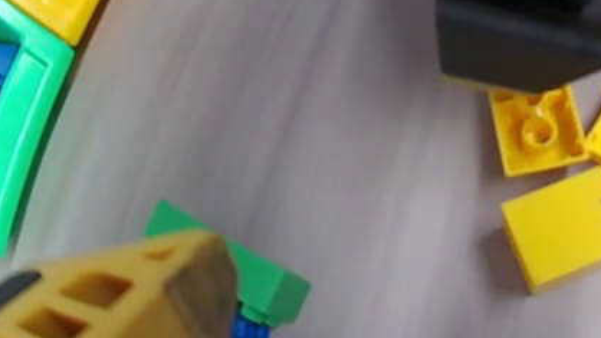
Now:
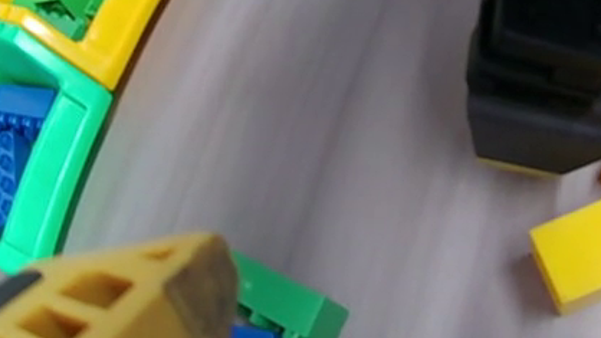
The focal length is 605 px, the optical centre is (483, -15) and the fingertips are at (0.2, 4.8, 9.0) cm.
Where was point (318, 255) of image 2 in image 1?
[280, 224]
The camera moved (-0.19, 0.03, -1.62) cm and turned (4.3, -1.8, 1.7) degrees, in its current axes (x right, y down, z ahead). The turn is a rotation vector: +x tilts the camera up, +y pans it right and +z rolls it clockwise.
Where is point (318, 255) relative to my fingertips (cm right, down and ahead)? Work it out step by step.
Same point in image 1: (280, 224)
Lens distortion: too large to triangulate
Estimated depth ≈ 23.7 cm
Right of the camera ≈ -7.3 cm
Down from the camera ≈ 11.9 cm
From the fingertips = (right, down, depth) - fingertips = (-7.3, 11.9, 23.7) - (0.2, 4.8, 9.0) = (-7.5, 7.1, 14.7) cm
Between the fingers? no
